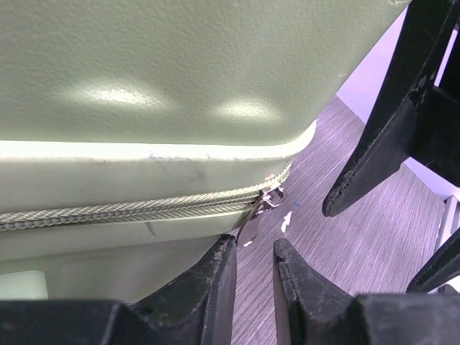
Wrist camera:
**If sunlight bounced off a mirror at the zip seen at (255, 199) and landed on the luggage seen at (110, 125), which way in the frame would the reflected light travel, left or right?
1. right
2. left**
2

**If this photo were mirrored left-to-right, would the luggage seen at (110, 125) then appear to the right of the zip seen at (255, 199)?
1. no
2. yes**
2

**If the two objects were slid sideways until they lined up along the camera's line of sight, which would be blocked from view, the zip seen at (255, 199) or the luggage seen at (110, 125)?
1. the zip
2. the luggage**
1

